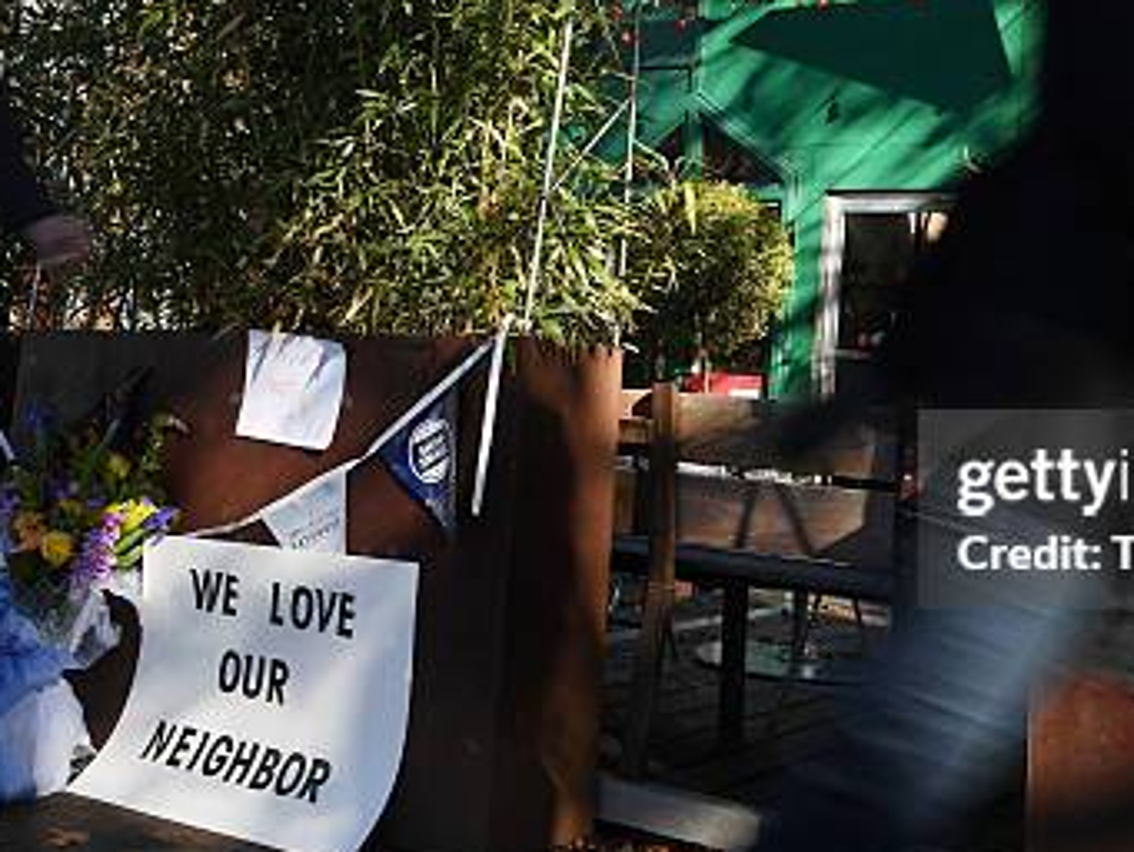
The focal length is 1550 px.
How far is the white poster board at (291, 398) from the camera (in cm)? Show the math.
Edge pixels: (299, 334), (283, 446)
Actual size ≈ 28.9 cm
Size in the image = √((299 − 283)² + (446 − 334)²) = 113 px
Depth = focal length × actual size ÷ size in the image = 1550 × 28.9 ÷ 113 = 396.4 cm
